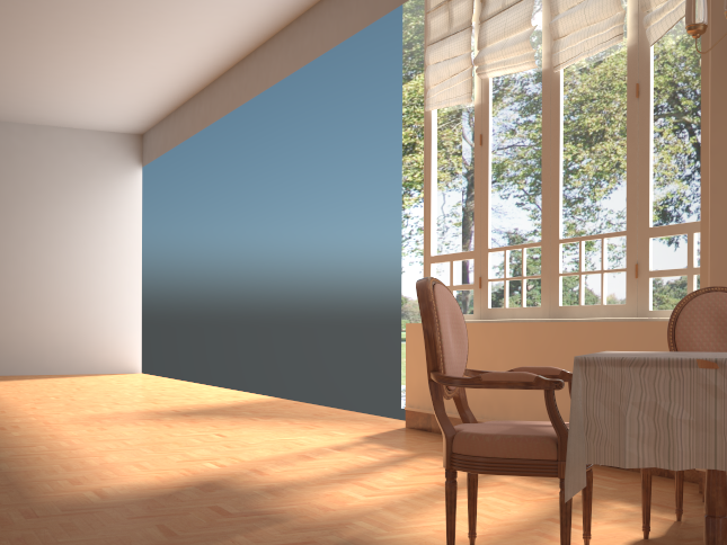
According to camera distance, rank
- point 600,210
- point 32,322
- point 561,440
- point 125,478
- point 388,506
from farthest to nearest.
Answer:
point 32,322
point 600,210
point 125,478
point 388,506
point 561,440

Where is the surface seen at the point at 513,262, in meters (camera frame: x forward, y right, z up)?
(6.60, 1.00, 0.06)

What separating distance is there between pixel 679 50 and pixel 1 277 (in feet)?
43.5

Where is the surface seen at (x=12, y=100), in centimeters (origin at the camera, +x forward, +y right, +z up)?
(1489, -498, 243)

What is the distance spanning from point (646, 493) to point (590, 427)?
89 centimetres

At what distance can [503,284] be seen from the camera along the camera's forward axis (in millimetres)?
6706

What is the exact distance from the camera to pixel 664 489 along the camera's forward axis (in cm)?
458

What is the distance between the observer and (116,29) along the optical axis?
37.0ft

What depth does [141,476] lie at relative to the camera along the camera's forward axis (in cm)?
511

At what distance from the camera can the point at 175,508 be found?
13.8 feet

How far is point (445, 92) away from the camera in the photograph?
24.3 feet

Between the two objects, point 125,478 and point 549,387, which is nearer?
point 549,387

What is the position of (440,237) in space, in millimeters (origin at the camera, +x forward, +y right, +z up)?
(7535, 580, 266)

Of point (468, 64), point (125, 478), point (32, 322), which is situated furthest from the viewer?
point (32, 322)

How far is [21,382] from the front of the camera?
559 inches

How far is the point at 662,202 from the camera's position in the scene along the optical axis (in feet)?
17.4

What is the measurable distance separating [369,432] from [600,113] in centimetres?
286

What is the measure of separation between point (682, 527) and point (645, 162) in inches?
93.2

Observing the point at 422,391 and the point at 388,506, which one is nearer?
the point at 388,506

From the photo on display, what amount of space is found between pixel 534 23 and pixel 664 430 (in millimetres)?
4316

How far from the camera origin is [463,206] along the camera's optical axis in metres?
7.22

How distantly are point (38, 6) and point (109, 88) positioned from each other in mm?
3464

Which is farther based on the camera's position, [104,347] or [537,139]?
[104,347]
